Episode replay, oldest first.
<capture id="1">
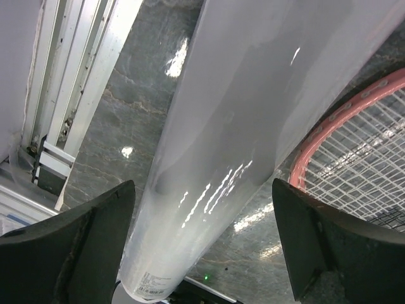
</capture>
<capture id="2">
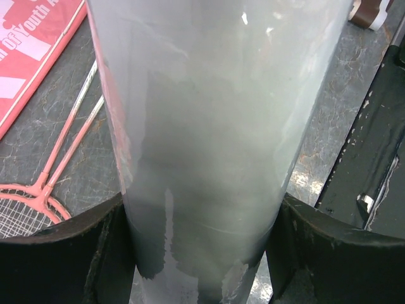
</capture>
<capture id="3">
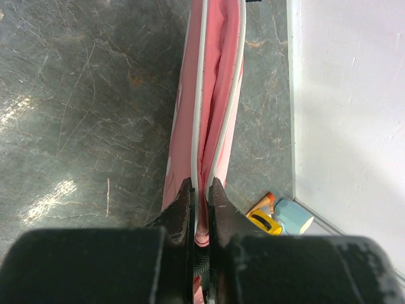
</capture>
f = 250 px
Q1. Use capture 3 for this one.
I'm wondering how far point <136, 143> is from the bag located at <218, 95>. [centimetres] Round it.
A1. about 21 cm

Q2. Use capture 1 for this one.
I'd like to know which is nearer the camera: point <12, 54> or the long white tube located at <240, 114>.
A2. the long white tube located at <240, 114>

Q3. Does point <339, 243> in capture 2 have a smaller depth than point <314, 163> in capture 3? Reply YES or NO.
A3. YES

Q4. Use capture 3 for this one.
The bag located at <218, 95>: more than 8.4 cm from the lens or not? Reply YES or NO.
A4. YES

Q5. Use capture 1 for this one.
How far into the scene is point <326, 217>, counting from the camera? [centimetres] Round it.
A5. about 8 cm

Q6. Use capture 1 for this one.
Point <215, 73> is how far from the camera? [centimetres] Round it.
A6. about 10 cm

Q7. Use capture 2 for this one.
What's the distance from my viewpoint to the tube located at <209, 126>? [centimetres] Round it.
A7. about 6 cm

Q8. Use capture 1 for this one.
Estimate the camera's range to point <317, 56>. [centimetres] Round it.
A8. about 9 cm

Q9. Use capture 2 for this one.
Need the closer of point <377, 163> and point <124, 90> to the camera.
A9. point <124, 90>

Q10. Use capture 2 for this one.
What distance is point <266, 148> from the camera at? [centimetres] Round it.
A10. about 7 cm

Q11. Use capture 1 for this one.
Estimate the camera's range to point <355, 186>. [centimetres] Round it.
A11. about 17 cm

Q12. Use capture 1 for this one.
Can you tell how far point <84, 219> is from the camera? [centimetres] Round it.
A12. about 8 cm

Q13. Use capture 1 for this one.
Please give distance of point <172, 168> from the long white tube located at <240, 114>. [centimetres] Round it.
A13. about 5 cm

